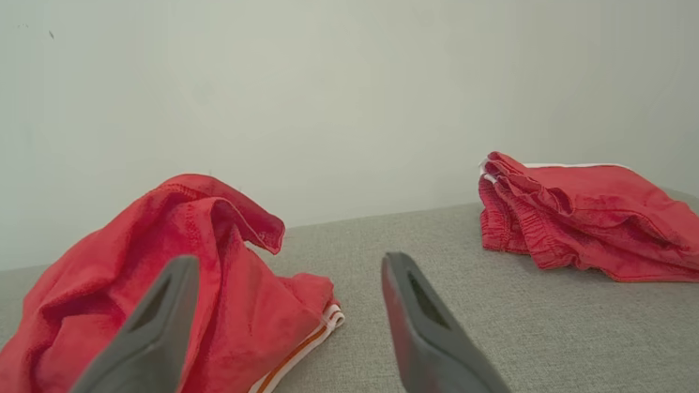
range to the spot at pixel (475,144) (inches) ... 25.4
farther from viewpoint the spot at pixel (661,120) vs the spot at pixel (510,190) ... spot at pixel (661,120)
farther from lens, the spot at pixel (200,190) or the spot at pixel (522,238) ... spot at pixel (522,238)
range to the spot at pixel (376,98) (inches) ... 24.4
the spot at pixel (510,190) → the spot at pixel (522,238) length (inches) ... 1.6
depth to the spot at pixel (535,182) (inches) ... 14.0
